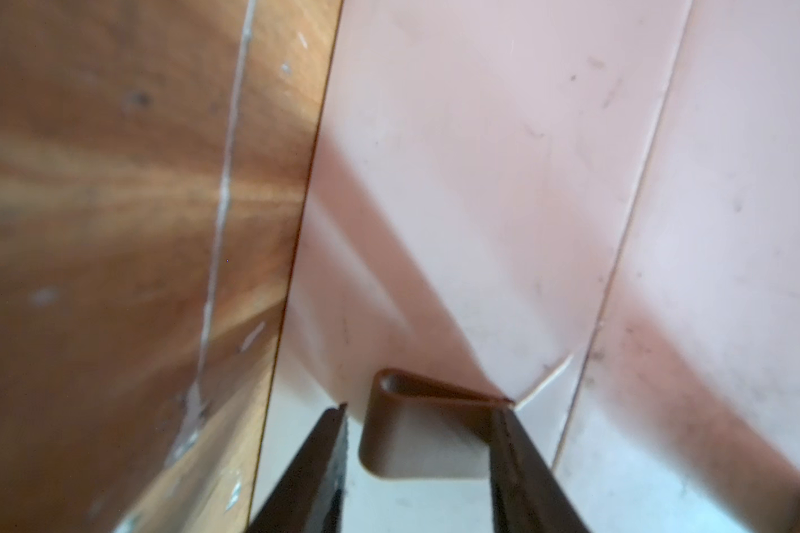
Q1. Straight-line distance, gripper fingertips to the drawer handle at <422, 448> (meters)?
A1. 0.008 m

